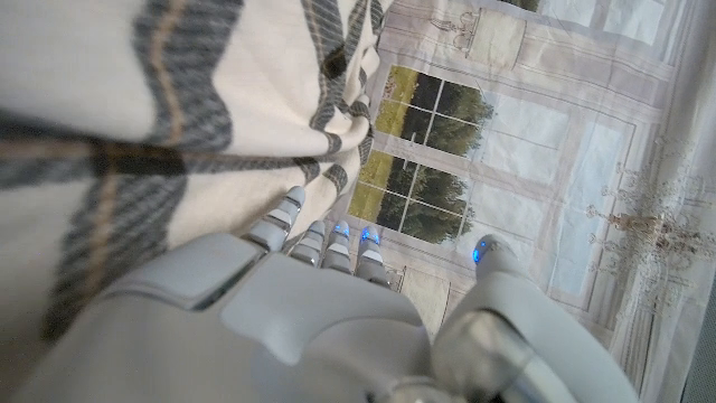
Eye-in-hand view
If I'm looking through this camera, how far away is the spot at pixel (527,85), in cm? 55.8 centimeters.
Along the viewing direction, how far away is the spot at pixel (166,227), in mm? 111 millimeters.
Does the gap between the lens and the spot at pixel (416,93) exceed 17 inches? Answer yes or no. Yes.
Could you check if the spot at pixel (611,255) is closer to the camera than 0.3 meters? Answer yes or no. No.
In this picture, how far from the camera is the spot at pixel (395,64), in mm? 584 millimeters.
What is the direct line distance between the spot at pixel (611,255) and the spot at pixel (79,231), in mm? 784 millimeters.
